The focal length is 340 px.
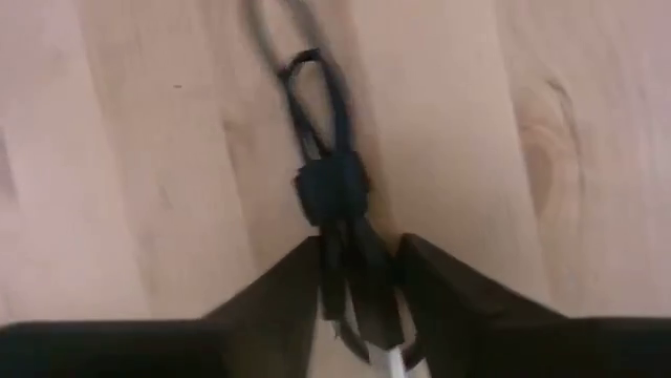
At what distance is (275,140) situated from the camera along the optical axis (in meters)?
0.11

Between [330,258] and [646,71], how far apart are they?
102 millimetres

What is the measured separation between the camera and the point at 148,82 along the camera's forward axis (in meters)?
0.12

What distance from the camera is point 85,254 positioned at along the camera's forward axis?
0.426 ft

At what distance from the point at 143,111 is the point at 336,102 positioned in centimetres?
7.0

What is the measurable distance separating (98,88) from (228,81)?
0.167 feet

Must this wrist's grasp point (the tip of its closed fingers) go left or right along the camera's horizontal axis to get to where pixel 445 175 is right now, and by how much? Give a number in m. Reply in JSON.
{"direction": "right", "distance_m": 0.024}

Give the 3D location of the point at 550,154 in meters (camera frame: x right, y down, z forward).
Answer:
(0.064, -0.011, 0.099)

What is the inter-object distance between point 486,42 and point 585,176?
0.159 ft

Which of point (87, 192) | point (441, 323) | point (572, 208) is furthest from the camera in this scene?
point (87, 192)

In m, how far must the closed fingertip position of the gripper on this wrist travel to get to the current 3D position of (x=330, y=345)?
0.04

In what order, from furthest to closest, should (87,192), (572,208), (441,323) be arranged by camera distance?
(87,192) → (572,208) → (441,323)

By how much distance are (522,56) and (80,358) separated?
117mm

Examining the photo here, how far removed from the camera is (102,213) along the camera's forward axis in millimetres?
127

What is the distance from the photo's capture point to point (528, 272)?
103mm

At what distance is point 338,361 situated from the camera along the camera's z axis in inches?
4.50

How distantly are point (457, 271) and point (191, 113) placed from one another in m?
0.10

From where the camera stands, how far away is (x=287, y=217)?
0.11 m

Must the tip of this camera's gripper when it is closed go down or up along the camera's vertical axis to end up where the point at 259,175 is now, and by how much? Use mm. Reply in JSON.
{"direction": "up", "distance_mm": 24}

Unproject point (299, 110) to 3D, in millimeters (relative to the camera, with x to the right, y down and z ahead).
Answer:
(-10, -25, 104)

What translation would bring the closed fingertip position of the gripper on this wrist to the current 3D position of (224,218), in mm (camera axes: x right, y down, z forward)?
(-48, -9, 9)

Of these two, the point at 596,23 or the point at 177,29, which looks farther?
the point at 177,29

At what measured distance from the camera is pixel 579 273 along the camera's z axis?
0.330ft

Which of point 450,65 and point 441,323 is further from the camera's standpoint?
point 450,65

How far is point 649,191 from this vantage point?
9.5cm

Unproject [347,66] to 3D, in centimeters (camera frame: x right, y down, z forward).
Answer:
(0.5, -3.9, 10.6)

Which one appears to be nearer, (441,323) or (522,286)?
(441,323)
